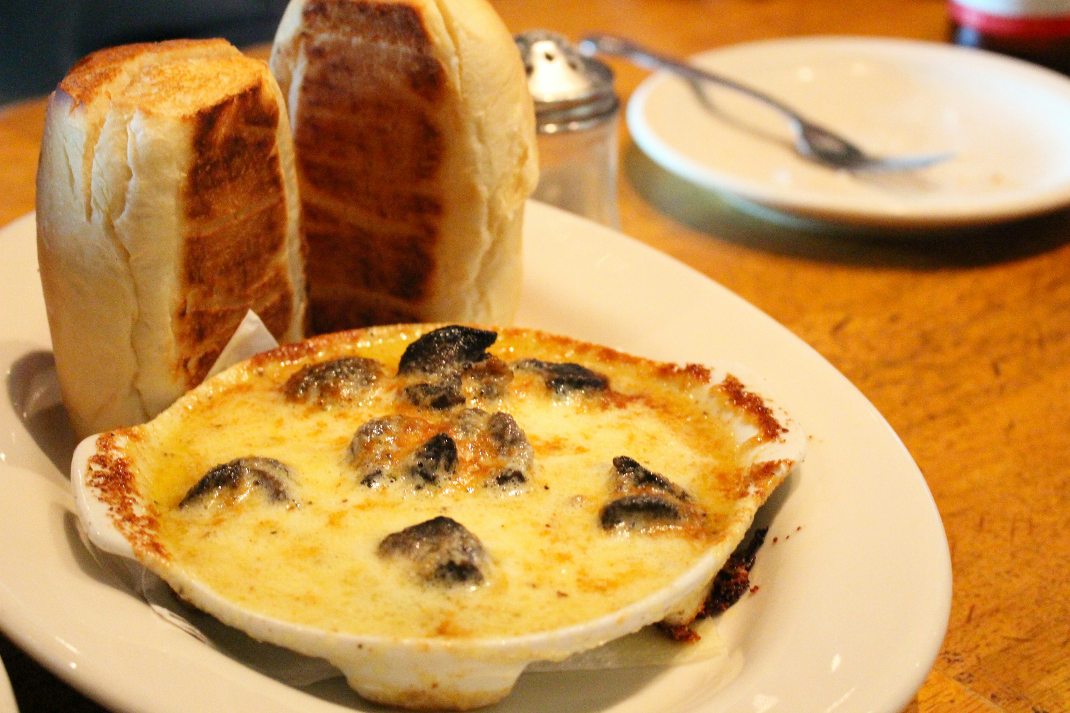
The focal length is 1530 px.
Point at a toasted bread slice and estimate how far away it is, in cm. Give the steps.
Position in the image: (162, 222)
Endpoints: (126, 424), (194, 43)
Apparent size = sqrt((194 - 126)**2 + (424 - 43)**2) = 387 px
Actual size ~ 9.8 cm
Depth = focal length * actual size / apparent size = 1530 * 9.8 / 387 = 38.7 cm
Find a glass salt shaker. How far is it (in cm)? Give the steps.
Position in the image: (574, 126)
Endpoints: (552, 32), (597, 220)
Apparent size = sqrt((597 - 552)**2 + (220 - 32)**2) = 193 px
Actual size ~ 6.9 cm
Depth = focal length * actual size / apparent size = 1530 * 6.9 / 193 = 54.7 cm
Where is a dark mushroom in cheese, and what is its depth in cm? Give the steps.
Position in the image: (242, 482)
Endpoints: (186, 492), (293, 474)
Apparent size = sqrt((293 - 186)**2 + (492 - 474)**2) = 109 px
Actual size ~ 2.5 cm
Depth = focal length * actual size / apparent size = 1530 * 2.5 / 109 = 35.1 cm
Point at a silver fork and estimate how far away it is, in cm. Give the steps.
Position in the image: (800, 127)
Endpoints: (585, 38), (938, 163)
Apparent size = sqrt((938 - 585)**2 + (163 - 38)**2) = 374 px
Actual size ~ 14.9 cm
Depth = focal length * actual size / apparent size = 1530 * 14.9 / 374 = 61.0 cm
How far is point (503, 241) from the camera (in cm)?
44.5
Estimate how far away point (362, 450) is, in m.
0.368
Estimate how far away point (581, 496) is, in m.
0.361
